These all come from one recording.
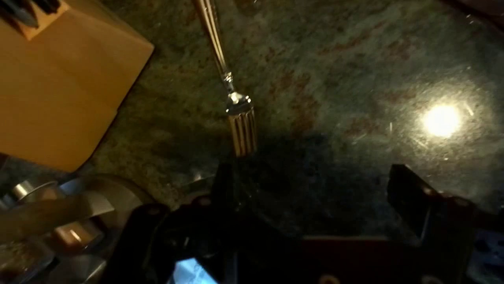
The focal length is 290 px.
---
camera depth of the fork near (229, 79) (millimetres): 304
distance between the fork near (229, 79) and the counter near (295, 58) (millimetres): 72
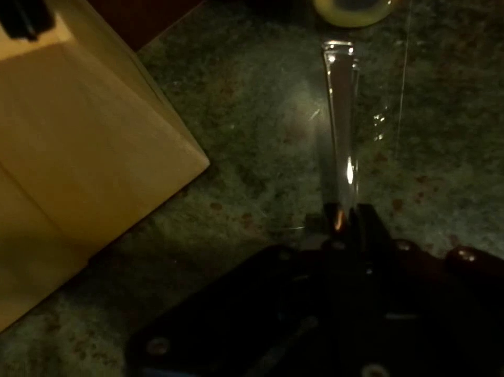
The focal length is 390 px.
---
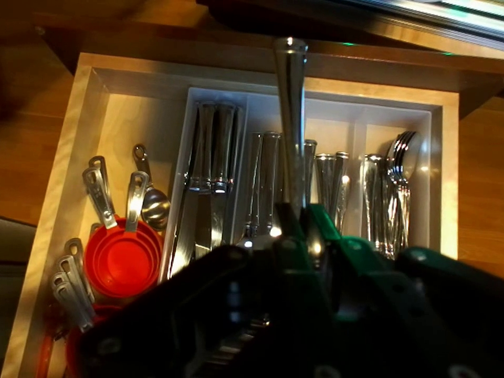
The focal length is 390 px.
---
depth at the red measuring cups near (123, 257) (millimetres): 421
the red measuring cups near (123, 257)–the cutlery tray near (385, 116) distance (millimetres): 350
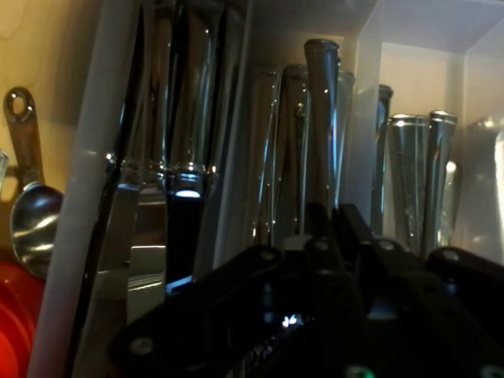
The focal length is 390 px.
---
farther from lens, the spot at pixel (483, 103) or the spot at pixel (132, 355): spot at pixel (483, 103)
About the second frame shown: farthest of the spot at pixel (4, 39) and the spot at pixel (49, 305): spot at pixel (49, 305)
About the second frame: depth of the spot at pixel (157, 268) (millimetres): 214
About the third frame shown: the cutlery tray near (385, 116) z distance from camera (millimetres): 477
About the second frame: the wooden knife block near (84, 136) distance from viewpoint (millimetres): 153
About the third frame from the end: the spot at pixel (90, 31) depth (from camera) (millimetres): 154
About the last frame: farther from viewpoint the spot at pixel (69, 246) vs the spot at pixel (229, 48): spot at pixel (229, 48)
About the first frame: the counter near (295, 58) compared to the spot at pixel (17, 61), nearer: spot at pixel (17, 61)
